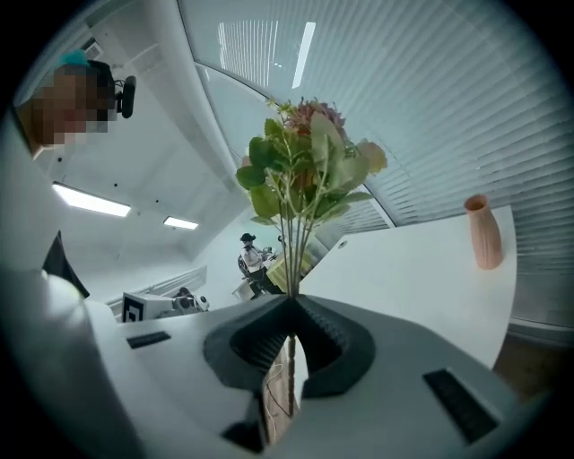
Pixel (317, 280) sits 2.1 feet from the camera.
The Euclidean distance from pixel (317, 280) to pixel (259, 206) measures 2.0 feet.
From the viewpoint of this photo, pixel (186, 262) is 11.8 feet away.
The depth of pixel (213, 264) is 12.1 feet.
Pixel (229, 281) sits 11.8 feet from the camera.
